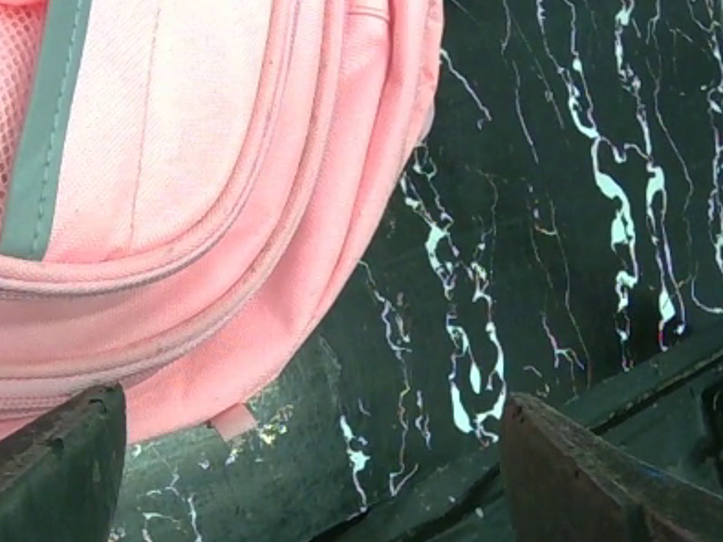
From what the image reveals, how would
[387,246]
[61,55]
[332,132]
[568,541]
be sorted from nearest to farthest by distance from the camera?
[568,541] → [61,55] → [332,132] → [387,246]

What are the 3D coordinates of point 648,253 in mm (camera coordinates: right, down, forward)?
(172, -10, 484)

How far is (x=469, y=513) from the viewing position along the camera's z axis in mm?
391

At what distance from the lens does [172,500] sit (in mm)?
298

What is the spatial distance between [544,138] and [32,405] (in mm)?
327

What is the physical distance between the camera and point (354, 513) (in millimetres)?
347

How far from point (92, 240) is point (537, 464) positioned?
0.331 feet

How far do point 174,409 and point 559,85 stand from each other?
31.6cm

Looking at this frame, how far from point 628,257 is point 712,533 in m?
0.41

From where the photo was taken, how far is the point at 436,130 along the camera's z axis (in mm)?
390

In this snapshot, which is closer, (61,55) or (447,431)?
(61,55)

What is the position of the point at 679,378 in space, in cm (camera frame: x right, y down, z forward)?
(19.8, 6.7, 50.0)

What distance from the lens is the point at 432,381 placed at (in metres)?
0.38

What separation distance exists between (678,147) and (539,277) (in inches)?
6.08

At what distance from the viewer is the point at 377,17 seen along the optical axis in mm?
260

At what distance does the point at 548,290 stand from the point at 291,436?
0.17m

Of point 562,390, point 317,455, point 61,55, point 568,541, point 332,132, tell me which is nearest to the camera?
point 568,541

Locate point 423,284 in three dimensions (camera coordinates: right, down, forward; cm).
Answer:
(2.9, 0.7, 37.8)

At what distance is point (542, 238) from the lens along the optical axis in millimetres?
429

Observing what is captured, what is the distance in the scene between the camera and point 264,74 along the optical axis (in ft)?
0.66

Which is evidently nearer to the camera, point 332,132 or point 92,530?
point 92,530

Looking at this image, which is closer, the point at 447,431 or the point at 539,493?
the point at 539,493

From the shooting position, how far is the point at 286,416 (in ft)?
1.08
